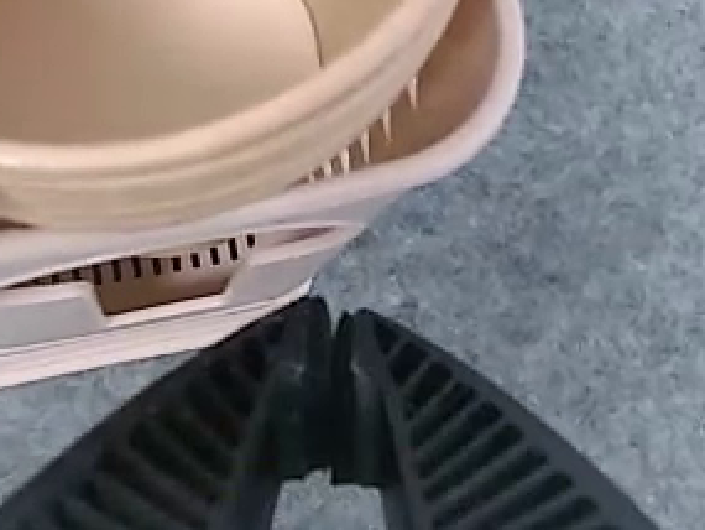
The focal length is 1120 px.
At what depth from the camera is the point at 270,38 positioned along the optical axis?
6.86 inches

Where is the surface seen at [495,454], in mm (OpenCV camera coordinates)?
(14, 18, 110)

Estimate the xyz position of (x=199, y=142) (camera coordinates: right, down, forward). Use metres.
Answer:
(-0.014, -0.011, 0.100)

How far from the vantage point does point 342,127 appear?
11.2 cm

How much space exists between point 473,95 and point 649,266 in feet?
0.591

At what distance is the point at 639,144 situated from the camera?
0.298 meters

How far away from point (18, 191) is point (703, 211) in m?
0.230

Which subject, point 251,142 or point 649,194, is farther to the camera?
point 649,194

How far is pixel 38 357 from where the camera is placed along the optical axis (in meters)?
0.234

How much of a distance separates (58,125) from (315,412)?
2.74 inches

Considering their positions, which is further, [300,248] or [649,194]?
[649,194]

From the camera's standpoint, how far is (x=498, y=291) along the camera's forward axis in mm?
286

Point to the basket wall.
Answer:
(105, 283)

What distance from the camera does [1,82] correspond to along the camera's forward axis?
0.171 metres

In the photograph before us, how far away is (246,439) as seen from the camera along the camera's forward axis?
113 mm

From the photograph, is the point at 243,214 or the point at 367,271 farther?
the point at 367,271

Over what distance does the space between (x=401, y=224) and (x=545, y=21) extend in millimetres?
70

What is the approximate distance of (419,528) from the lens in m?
0.100
